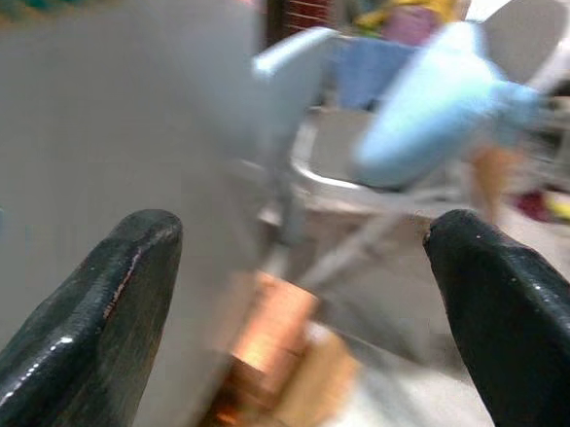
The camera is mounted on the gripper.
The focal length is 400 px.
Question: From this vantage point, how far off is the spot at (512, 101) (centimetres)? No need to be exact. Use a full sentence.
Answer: Measured from the camera, the spot at (512, 101) is 60 centimetres away.

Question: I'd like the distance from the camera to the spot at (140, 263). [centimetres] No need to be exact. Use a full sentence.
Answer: In camera coordinates, the spot at (140, 263) has a depth of 7 centimetres.

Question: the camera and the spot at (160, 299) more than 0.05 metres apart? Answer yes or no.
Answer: Yes.

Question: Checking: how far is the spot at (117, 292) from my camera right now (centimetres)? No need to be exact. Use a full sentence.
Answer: The spot at (117, 292) appears at a camera distance of 6 centimetres.

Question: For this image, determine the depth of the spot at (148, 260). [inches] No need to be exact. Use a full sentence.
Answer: The z-distance from the camera to the spot at (148, 260) is 3 inches.

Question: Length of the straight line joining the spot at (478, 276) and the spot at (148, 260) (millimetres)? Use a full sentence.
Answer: The 3D distance between the spot at (478, 276) and the spot at (148, 260) comes to 66 millimetres.

